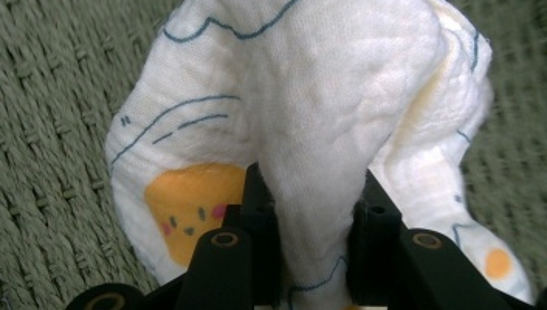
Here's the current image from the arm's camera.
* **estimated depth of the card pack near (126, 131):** card pack not visible
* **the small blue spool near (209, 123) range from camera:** not in the image
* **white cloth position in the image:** (319, 135)
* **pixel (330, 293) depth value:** 0.080 m
